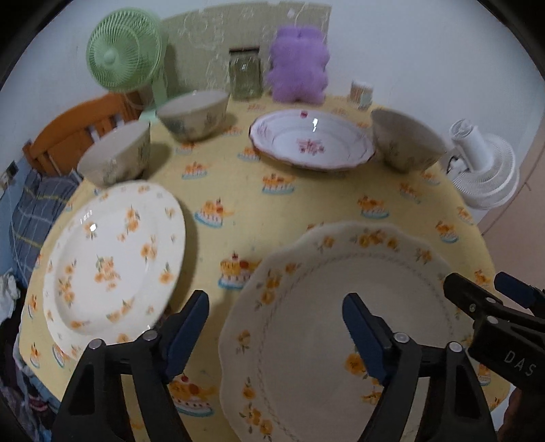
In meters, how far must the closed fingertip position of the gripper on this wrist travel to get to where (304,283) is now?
0.035

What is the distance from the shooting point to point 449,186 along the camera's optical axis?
26.5cm

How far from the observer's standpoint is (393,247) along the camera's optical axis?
0.537 feet

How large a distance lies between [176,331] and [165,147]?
33.9 cm

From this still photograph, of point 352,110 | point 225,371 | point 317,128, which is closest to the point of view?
point 225,371

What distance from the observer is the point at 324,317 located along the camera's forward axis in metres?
0.150

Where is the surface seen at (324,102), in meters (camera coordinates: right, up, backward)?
(0.120, 0.329, -0.423)

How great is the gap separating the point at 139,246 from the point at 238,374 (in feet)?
0.520

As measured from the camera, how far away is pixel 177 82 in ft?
1.428

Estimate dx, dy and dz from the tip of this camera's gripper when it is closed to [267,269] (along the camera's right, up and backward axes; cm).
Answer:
(-0.5, 1.3, -1.4)

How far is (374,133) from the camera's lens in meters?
0.247

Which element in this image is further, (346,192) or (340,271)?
(346,192)

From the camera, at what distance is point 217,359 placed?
137 mm

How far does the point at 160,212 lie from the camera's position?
0.588 feet

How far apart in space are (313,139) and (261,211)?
0.163 m

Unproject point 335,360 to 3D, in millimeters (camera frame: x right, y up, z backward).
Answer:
(45, -92, -132)

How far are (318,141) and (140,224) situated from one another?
10.68 inches

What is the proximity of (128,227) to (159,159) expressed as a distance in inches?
5.74

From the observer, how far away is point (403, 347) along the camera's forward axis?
62 mm

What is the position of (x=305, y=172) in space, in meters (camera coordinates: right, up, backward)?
(0.040, 0.084, -0.259)

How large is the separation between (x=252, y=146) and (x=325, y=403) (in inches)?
12.76

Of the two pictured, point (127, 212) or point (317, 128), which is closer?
point (127, 212)

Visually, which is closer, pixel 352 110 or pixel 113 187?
pixel 113 187

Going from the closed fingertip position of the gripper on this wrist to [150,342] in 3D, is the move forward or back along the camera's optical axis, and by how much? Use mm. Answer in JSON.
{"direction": "back", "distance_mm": 66}

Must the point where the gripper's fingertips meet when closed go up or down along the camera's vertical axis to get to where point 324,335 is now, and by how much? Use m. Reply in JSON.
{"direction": "down", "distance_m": 0.039}

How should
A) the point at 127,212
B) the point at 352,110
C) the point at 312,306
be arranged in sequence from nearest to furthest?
the point at 312,306 < the point at 127,212 < the point at 352,110

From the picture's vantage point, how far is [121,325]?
11.8 centimetres
